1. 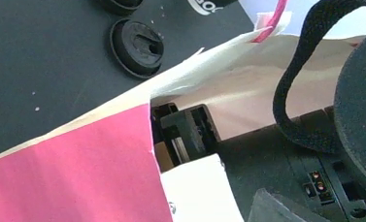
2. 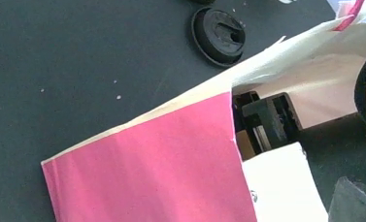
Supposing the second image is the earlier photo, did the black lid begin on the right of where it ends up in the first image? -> yes
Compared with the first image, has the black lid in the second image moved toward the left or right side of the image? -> right
